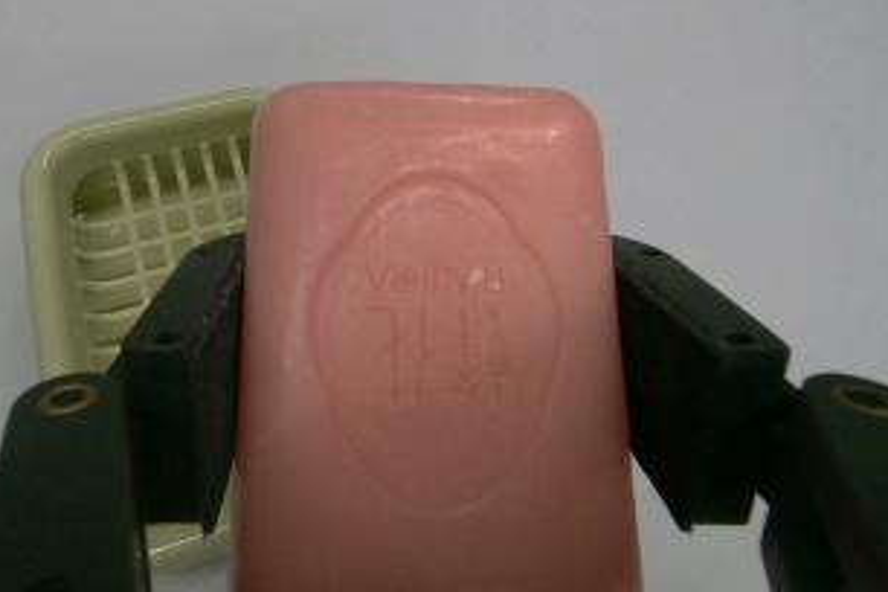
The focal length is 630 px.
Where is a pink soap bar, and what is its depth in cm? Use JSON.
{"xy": [433, 457], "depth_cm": 7.5}
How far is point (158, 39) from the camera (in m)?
0.235
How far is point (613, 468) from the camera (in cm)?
7.8
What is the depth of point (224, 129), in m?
0.191
